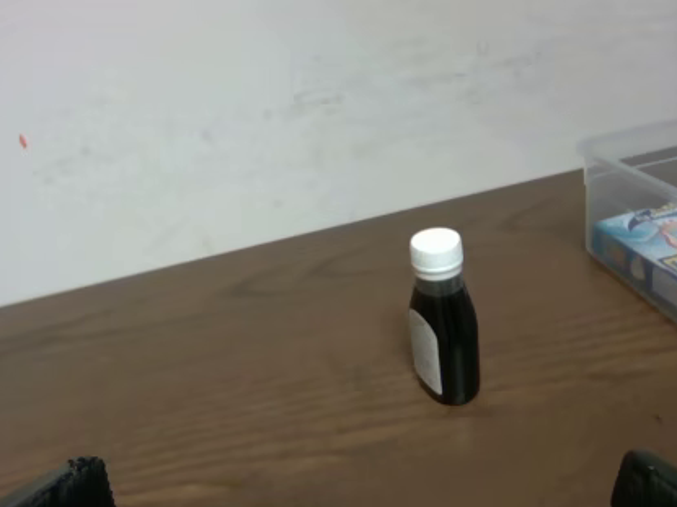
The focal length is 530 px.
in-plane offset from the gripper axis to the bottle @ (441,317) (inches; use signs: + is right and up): (2.1, -3.1)
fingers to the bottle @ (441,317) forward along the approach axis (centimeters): 20.5
